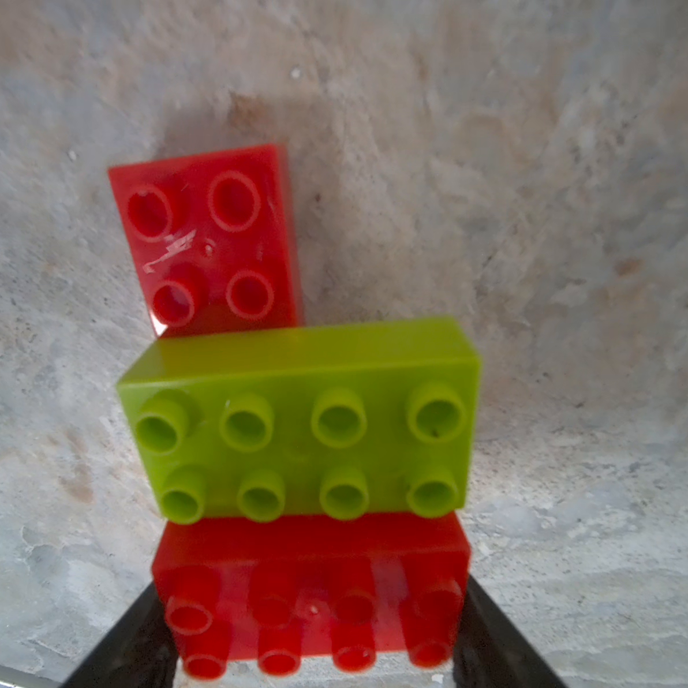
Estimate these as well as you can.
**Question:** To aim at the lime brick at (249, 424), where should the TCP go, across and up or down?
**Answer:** 1.1 cm left and 4.9 cm up

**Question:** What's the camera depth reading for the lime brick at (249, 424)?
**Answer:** 6.9 cm

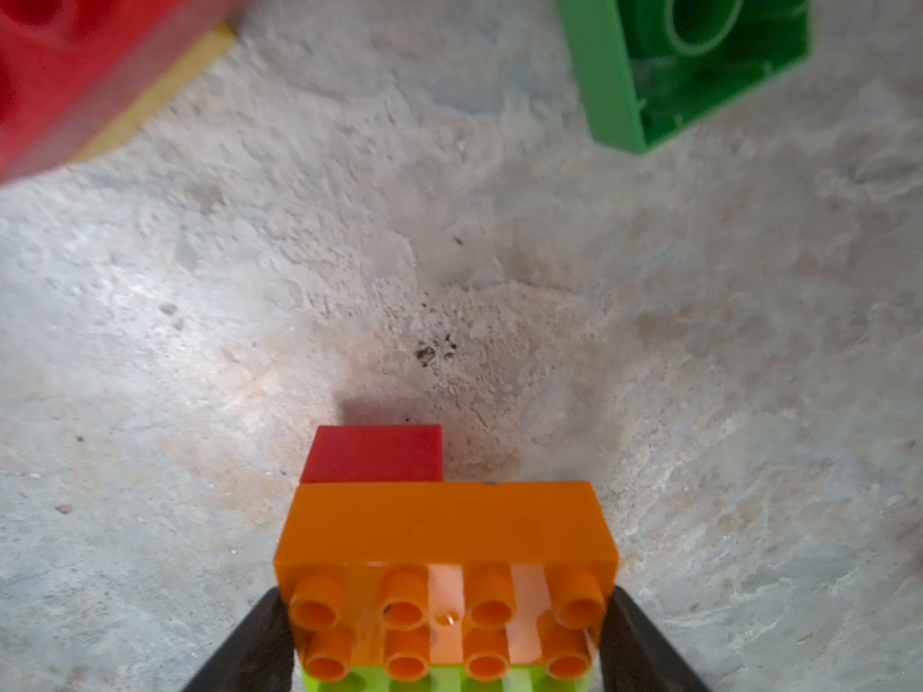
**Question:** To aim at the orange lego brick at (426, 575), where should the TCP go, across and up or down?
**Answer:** 0.2 cm left and 1.7 cm up

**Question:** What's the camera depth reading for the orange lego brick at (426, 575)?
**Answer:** 8.2 cm

